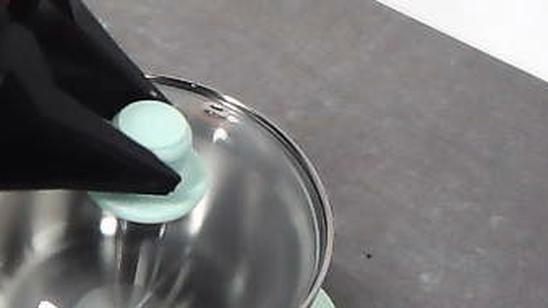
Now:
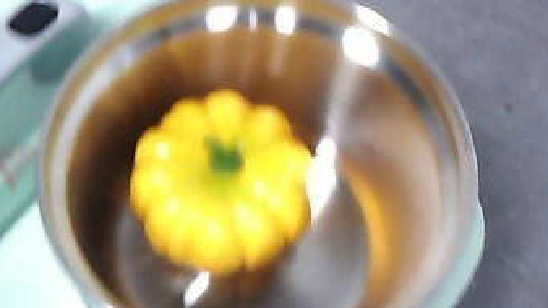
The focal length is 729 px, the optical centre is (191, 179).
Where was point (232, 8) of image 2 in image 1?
hidden
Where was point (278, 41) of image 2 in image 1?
hidden
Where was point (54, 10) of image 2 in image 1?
out of view
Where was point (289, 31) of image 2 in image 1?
hidden
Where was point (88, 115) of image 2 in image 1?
out of view
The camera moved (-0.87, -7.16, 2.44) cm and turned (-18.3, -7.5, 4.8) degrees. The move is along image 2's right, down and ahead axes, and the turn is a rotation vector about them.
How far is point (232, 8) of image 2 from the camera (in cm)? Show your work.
Match in image 1: hidden, so can't triangulate
Depth ≈ 29.6 cm
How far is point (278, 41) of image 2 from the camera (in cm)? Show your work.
Match in image 1: hidden, so can't triangulate
Depth ≈ 30.5 cm
